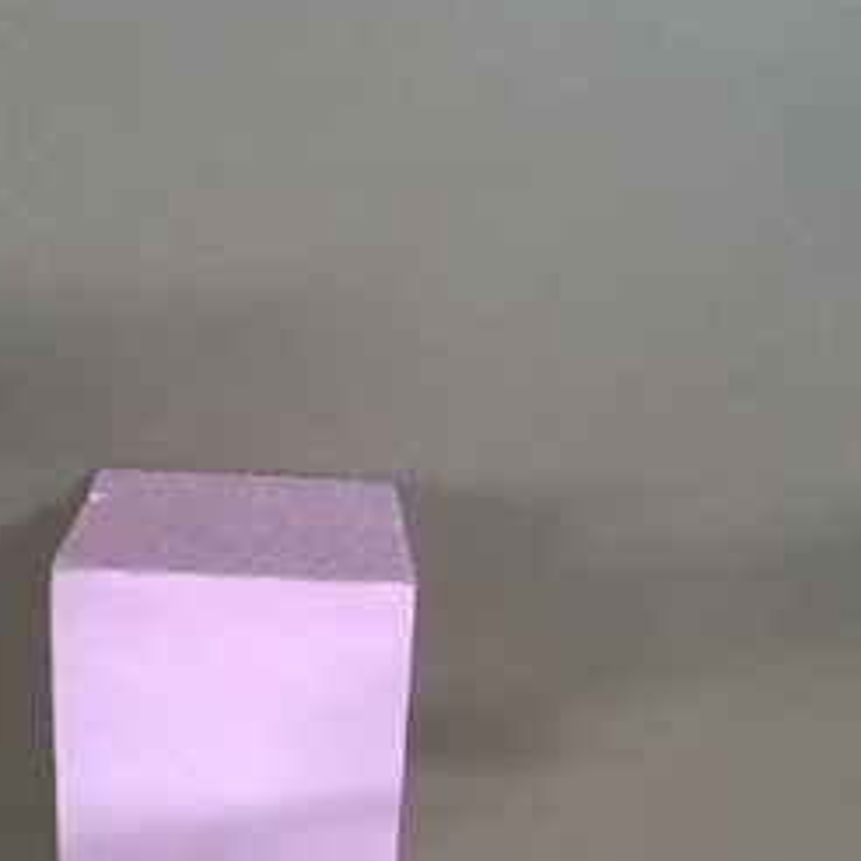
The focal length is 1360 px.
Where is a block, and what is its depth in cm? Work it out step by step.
Pixel: (236, 687)
Opposite edges: (50, 682), (406, 696)
Size in the image = √((406 - 50)² + (696 - 682)²) = 356 px
Actual size ≈ 5.6 cm
Distance = focal length · actual size / size in the image = 1360 · 5.6 / 356 = 21.4 cm
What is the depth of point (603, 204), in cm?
25.4
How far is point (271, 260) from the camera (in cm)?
25.6
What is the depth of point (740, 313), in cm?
26.1
